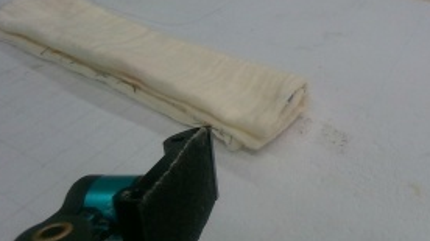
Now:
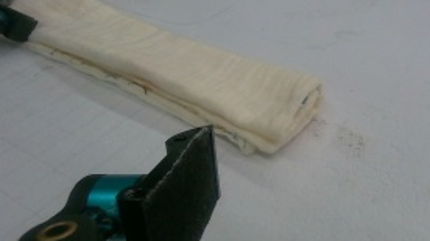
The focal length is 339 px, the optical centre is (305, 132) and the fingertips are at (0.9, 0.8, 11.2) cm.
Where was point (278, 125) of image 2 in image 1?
[264, 122]
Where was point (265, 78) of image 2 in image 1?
[253, 77]
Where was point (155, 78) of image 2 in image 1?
[144, 76]
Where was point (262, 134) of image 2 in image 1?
[248, 131]
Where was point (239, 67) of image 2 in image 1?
[227, 67]
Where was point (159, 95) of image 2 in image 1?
[148, 93]
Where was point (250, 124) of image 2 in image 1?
[237, 121]
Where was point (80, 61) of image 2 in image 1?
[70, 60]
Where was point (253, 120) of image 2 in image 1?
[240, 117]
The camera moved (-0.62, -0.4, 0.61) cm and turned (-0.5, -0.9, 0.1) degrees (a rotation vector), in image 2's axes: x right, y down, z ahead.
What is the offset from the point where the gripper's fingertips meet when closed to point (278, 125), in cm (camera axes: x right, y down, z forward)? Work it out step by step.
Same point in image 1: (264, 122)
Lens distortion: small, but the point shifts too little to triangulate reliably
Estimated depth ≈ 20.4 cm
Right of the camera = (x − centre x) × depth ÷ focal length = (278 − 305) × 20.4 ÷ 339 = -1.6 cm
Down from the camera = (y − centre y) × depth ÷ focal length = (125 − 132) × 20.4 ÷ 339 = -0.4 cm
Offset = (right, down, depth) − fingertips = (-1.6, -0.4, 20.4) − (0.9, 0.8, 11.2) = (-2.5, -1.2, 9.2) cm
Between the fingers? no
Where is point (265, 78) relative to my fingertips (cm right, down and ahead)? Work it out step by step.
Same point in image 1: (253, 77)
Lens distortion: small
With the camera's turn undone = (253, 77) rotated by (0.5, 0.9, -0.1) degrees = (258, 74)
Disparity in x = 258 − 265 = -7 px, too small to triangulate
Estimated depth ≈ 24.1 cm
Right of the camera = (x − centre x) × depth ÷ focal length = (265 − 305) × 24.1 ÷ 339 = -2.8 cm
Down from the camera = (y − centre y) × depth ÷ focal length = (78 − 132) × 24.1 ÷ 339 = -3.8 cm
Offset = (right, down, depth) − fingertips = (-2.8, -3.8, 24.1) − (0.9, 0.8, 11.2) = (-3.7, -4.6, 12.9) cm
Between the fingers? no
